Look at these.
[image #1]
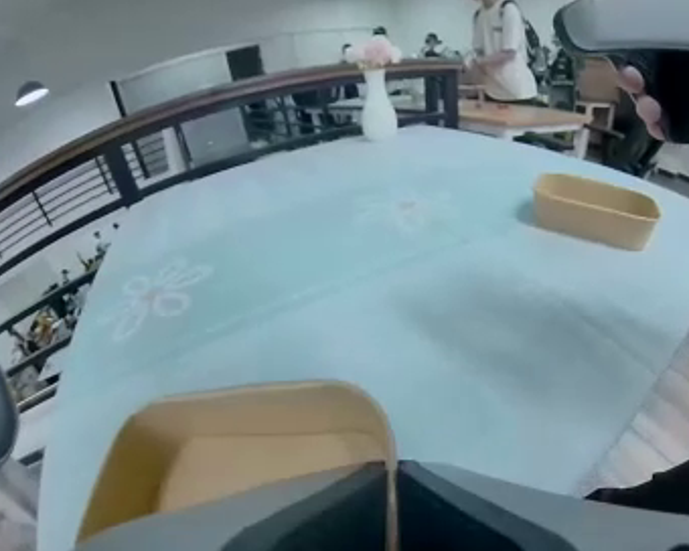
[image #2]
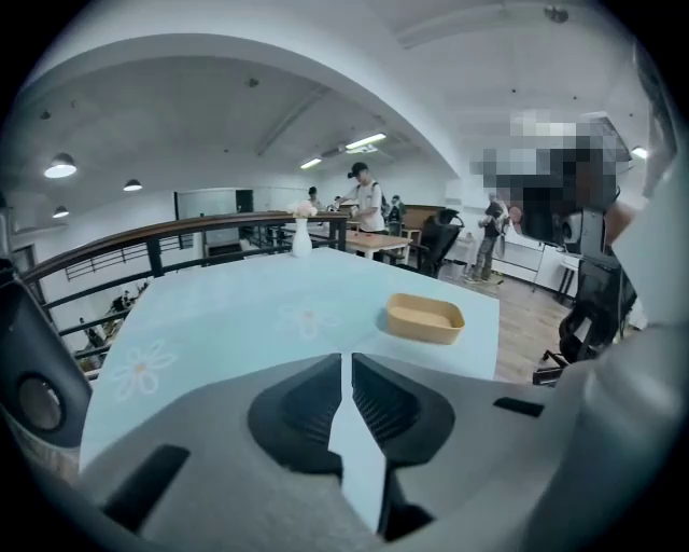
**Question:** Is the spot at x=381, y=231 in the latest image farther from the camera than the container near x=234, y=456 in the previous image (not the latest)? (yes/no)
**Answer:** yes

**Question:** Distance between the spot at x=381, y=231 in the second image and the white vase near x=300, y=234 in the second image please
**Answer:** around 66.4 inches

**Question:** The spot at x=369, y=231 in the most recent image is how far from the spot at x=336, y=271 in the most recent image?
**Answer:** around 68.5 inches

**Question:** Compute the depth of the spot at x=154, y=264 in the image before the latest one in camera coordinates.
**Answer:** around 17.1 inches

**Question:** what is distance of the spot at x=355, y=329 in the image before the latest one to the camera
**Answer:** around 9.9 inches

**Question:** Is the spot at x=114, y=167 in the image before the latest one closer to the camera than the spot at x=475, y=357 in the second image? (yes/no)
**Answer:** no

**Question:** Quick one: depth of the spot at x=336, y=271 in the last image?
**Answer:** around 25.8 inches

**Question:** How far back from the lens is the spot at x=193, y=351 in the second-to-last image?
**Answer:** around 10.4 inches

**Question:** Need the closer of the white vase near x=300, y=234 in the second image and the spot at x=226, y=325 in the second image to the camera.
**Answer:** the spot at x=226, y=325 in the second image

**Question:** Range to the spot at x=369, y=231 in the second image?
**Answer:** around 88.1 inches

